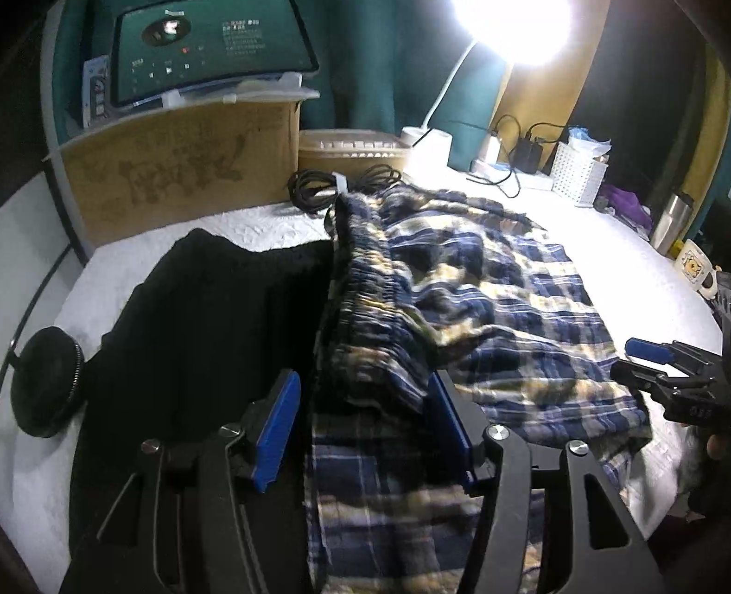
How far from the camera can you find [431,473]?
10.7 cm

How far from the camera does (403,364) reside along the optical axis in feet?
0.398

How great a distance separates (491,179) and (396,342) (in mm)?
438

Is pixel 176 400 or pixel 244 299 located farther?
pixel 244 299

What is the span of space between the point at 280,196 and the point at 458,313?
24.2 centimetres

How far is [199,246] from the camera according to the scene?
7.39 inches

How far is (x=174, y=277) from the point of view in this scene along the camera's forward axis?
165 mm

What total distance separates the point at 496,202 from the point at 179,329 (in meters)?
0.267

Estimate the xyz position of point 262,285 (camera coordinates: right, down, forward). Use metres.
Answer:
(-0.069, -0.008, 0.183)

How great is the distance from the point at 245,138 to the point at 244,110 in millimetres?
31

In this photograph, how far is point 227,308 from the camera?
0.164 meters

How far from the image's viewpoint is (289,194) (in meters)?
0.275

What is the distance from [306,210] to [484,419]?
0.263 m

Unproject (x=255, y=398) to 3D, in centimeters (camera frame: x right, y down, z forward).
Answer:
(-5.7, 5.2, 13.3)

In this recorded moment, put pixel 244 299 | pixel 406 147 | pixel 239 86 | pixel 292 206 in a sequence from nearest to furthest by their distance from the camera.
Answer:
pixel 244 299 < pixel 239 86 < pixel 292 206 < pixel 406 147

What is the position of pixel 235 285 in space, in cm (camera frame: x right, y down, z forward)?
(-8.7, -0.8, 17.8)

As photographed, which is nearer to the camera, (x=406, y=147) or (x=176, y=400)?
(x=176, y=400)

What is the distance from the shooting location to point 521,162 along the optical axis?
44.8 cm

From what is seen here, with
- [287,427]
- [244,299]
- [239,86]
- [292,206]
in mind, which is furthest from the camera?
[292,206]

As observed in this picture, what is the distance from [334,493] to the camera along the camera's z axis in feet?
0.327

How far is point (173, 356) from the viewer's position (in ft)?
0.439

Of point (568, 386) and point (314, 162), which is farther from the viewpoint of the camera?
point (314, 162)

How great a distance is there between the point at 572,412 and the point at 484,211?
165 mm
